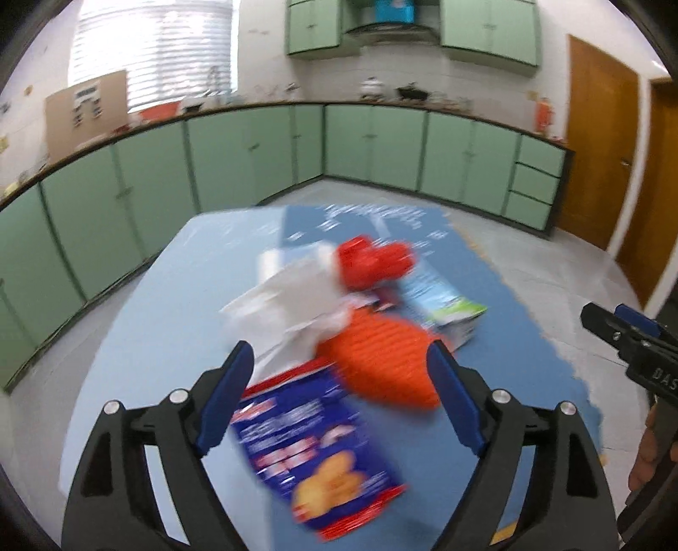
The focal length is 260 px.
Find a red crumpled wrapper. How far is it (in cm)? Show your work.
Position in the image: (373, 262)
Endpoints: (365, 235), (381, 283)
Span in pixels = √((381 − 365)² + (283 − 235)²) = 51 px
Physical span ≈ 5.7 cm
Depth = focal length × physical span ÷ span in pixels = 260 × 5.7 ÷ 51 = 29.1 cm
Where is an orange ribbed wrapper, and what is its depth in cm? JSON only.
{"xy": [381, 360], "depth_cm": 18.8}
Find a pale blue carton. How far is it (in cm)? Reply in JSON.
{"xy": [440, 301], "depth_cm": 26.7}
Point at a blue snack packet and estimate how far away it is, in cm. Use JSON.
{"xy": [313, 449], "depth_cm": 15.0}
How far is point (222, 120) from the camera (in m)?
1.232
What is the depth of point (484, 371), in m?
0.213
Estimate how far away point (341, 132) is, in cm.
205.8
